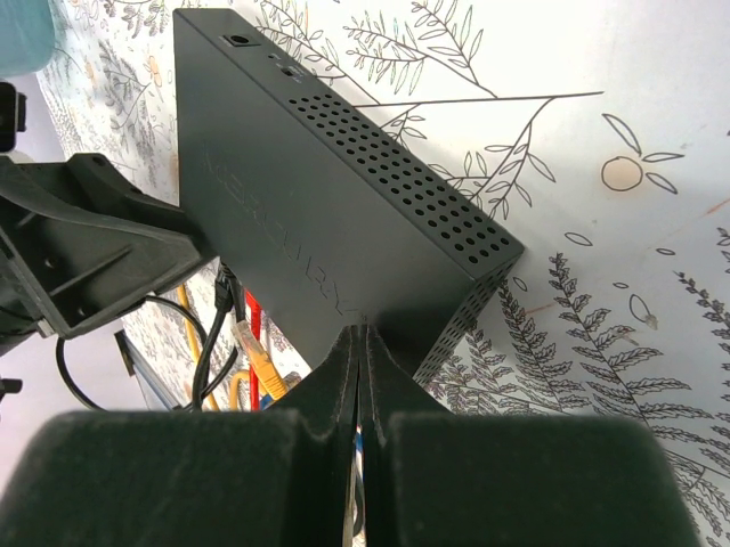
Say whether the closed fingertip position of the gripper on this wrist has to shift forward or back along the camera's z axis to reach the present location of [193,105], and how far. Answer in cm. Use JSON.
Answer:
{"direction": "forward", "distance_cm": 3.5}

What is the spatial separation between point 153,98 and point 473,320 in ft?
0.82

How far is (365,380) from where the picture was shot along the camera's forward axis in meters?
0.10

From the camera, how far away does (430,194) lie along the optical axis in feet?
0.43

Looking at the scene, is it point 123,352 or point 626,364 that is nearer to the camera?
point 626,364

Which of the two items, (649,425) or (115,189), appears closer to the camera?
(649,425)

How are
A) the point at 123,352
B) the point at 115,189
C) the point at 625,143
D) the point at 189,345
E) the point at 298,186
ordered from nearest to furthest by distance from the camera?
the point at 625,143, the point at 298,186, the point at 115,189, the point at 189,345, the point at 123,352

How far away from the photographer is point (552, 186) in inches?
4.47

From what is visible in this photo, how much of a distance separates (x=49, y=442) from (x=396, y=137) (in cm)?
13.1

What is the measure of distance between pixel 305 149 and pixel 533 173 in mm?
69

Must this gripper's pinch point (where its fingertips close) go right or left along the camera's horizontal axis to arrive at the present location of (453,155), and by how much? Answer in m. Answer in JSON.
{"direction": "right", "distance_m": 0.027}

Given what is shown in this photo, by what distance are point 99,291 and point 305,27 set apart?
0.545ft

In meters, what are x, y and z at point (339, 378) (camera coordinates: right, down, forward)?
(-0.006, 0.022, 0.097)

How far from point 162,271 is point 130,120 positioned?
0.541ft

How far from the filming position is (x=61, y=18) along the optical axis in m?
0.36

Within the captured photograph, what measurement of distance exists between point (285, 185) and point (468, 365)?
3.57 inches

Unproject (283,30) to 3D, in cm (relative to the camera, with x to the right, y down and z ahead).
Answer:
(-3.1, -9.3, 16.6)

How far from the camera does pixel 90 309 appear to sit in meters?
0.23

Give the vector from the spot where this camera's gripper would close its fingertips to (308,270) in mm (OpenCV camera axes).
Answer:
(-20, -22, 17)

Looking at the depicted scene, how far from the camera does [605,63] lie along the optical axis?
0.10 m

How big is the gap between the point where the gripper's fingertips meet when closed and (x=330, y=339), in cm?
2.6

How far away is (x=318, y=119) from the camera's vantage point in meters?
0.14

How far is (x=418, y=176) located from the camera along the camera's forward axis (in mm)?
132

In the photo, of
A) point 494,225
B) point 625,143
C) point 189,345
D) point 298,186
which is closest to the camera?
point 625,143

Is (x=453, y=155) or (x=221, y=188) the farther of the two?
(x=221, y=188)

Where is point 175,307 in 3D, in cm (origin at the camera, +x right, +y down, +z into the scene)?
(-16.6, 2.5, 38.9)

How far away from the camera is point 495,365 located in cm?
15.0
